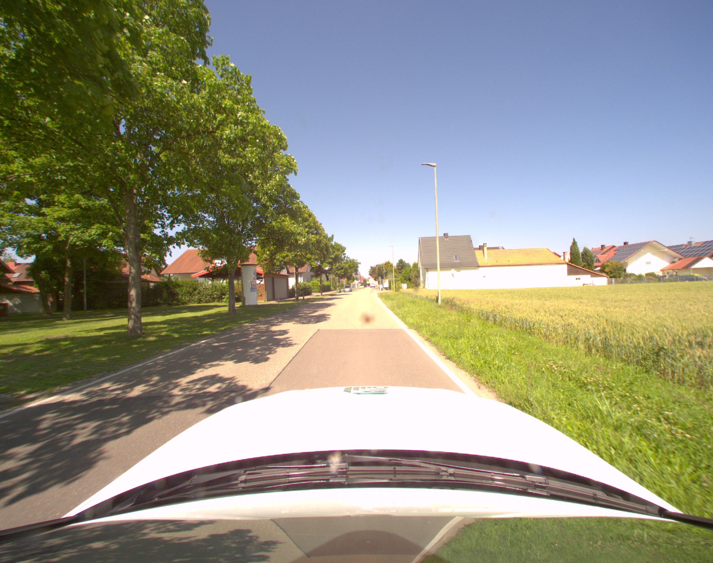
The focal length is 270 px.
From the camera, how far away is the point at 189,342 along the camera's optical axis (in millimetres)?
8280

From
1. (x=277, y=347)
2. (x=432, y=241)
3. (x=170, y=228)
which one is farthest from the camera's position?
(x=432, y=241)

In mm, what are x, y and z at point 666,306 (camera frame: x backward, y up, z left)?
(-9173, -856, -10643)

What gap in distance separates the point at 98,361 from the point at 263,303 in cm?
1994

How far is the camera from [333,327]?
9678 mm

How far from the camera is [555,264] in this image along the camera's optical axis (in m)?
45.5

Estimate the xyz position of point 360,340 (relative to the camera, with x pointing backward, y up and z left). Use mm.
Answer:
(-7431, -1573, -112)

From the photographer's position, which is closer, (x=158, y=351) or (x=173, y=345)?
(x=158, y=351)

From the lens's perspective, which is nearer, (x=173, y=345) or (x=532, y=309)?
(x=173, y=345)

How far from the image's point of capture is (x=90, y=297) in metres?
24.1

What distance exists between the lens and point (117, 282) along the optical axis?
2565 centimetres

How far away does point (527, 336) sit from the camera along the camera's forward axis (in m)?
6.94

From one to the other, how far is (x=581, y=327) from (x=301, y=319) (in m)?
10.1

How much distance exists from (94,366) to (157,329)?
17.0 feet

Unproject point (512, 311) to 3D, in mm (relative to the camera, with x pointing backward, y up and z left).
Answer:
(-8759, -973, -5038)

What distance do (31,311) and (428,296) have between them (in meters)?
32.5

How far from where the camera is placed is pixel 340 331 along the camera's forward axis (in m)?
8.87

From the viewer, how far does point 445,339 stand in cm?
649

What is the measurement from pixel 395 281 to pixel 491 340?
5236 centimetres

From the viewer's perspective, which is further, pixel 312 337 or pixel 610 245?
pixel 610 245

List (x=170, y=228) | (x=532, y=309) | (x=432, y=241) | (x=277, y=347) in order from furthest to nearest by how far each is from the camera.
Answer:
(x=432, y=241) → (x=170, y=228) → (x=532, y=309) → (x=277, y=347)

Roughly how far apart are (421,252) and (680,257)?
5694cm

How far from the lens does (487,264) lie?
153 feet
